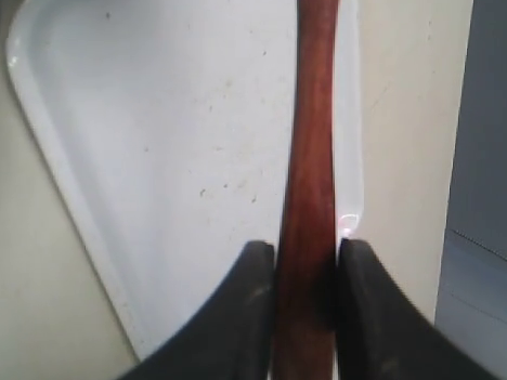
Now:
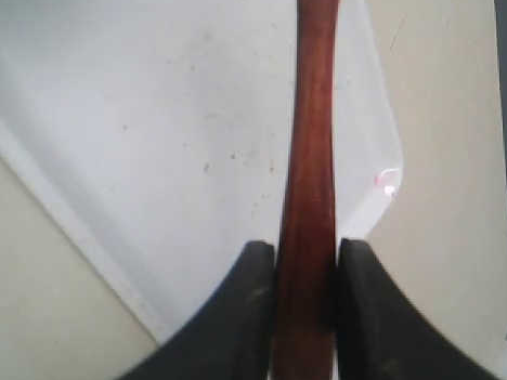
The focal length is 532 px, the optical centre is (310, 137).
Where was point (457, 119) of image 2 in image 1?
[414, 177]
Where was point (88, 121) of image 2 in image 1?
[119, 141]
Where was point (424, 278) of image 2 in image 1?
hidden
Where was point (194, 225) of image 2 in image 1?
[182, 241]
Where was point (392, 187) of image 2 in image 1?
[349, 230]
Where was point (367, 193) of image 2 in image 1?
hidden
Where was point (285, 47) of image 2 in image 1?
[288, 98]
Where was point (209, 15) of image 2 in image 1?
[234, 65]
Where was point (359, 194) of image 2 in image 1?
hidden
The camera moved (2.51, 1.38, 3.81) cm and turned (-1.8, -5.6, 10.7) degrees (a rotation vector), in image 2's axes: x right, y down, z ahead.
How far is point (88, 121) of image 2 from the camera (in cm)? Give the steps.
Same point in image 1: (119, 141)
Lens distortion: small
Corrected for the turn = (119, 141) rotated by (1.8, 5.6, -10.7) degrees = (178, 154)
Shift in x = 178 - 88 = 90 px
Pixels from centre = 178 - 310 = -132 px
Depth = (focal length * move right - pixels from centre * move ahead) / shift = (532 * 2.51 - (-132) * 3.81) / 90 = (1335.32 - (-502.92)) / 90 = 1838.24 / 90 = 20.4 cm
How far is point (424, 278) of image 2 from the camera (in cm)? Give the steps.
Same point in image 1: hidden, so can't triangulate
Depth by eye ≈ 46.3 cm
